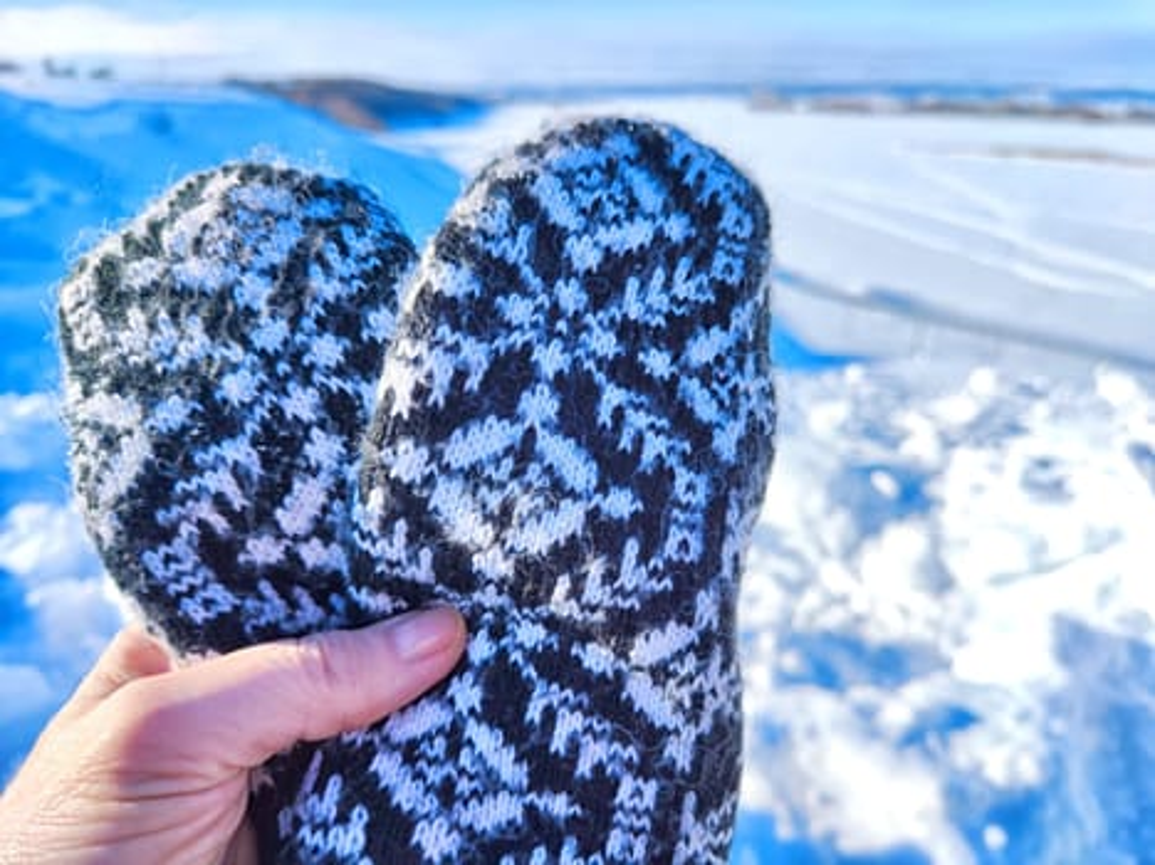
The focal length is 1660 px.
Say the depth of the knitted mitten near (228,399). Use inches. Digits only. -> 17.9
